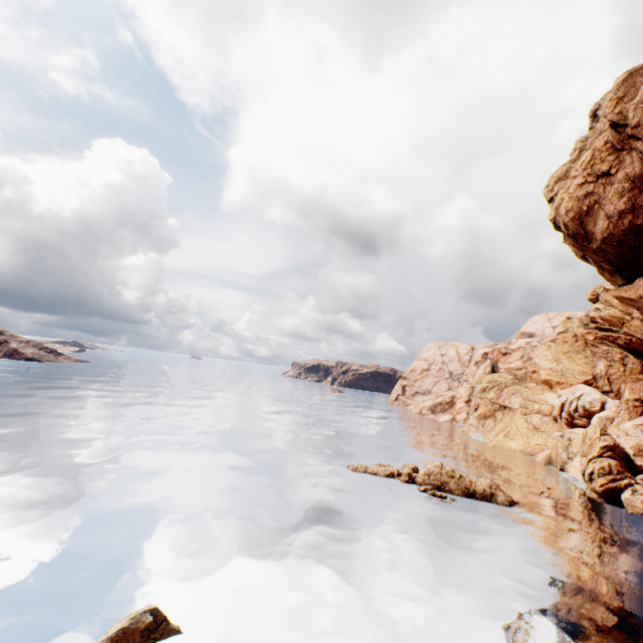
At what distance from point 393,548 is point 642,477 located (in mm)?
35568

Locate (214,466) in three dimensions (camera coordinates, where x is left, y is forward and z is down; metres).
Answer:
(10.76, 32.34, 14.61)

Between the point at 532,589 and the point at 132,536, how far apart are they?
78.8 ft

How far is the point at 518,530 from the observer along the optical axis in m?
26.7

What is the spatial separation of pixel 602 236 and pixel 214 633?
30.4 m

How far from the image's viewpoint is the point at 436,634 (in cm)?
1471

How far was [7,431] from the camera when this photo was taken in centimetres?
3475

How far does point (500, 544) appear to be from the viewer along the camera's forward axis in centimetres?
2409

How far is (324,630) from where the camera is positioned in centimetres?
1412

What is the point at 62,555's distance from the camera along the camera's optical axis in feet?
54.9

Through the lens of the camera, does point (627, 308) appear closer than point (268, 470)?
No

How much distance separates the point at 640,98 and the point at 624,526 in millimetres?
36117

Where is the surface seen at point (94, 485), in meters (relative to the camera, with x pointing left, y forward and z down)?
(17.52, 24.86, 12.70)

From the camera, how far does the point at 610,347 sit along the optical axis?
180 ft

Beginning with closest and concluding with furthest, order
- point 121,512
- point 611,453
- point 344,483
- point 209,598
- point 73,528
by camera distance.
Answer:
point 209,598 → point 73,528 → point 121,512 → point 344,483 → point 611,453

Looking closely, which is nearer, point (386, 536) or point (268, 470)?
point (386, 536)

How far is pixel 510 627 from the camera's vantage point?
15.7m

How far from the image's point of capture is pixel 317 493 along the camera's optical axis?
28875 millimetres

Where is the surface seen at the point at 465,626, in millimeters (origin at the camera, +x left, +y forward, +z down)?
(-6916, 15422, 14627)

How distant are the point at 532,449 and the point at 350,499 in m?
48.2

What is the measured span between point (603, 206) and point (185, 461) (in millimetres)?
40503

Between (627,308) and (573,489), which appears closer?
(573,489)

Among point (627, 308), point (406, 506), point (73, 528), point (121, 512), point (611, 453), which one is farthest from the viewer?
point (627, 308)
